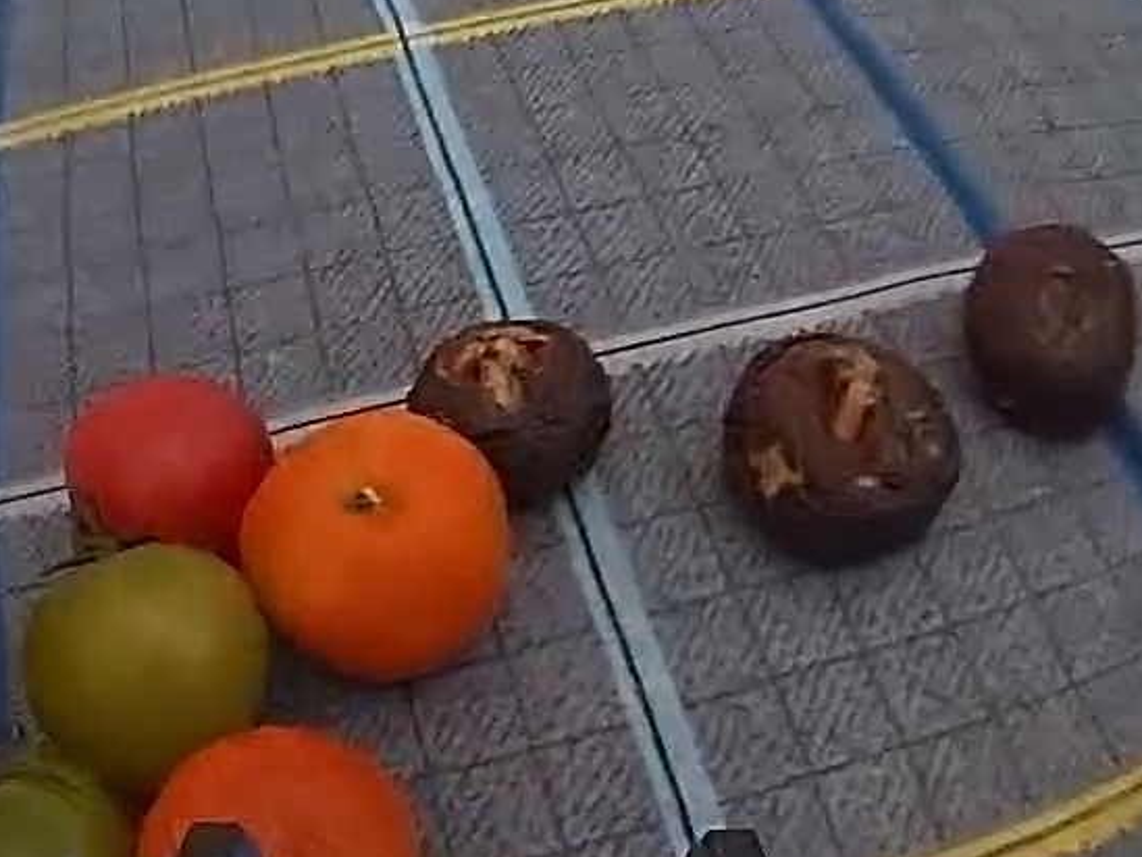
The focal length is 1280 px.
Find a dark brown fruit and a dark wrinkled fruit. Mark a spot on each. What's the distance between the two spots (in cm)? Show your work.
Dark brown fruit: at (835, 427), depth ~ 19.4 cm
Dark wrinkled fruit: at (1055, 315), depth ~ 20.6 cm
Offset in the image plane ~ 5.1 cm
Depth offset = 20.6 - 19.4 = 1.2 cm
Total distance = sqrt(offset in the image plane**2 + depth offset**2) = sqrt(5.1**2 + 1.2**2) = 5.2 cm
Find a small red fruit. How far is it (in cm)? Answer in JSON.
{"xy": [165, 456], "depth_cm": 19.5}
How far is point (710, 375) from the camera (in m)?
0.23
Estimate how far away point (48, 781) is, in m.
0.16
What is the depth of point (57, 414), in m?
0.23
